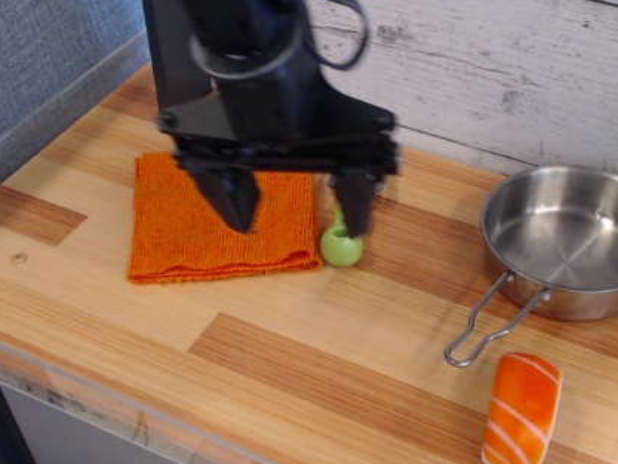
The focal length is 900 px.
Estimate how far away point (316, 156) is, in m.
0.380
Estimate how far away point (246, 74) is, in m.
0.324
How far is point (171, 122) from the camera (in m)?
0.378
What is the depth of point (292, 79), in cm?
34.8
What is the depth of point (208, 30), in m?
0.321
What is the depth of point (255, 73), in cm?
32.4
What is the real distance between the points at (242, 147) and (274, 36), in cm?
7.3
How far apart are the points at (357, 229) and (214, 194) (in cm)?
6.6
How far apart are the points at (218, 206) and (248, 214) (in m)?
0.021
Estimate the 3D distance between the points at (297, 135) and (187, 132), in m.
0.049
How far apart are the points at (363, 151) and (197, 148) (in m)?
0.073
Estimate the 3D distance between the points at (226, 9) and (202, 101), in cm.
7.8
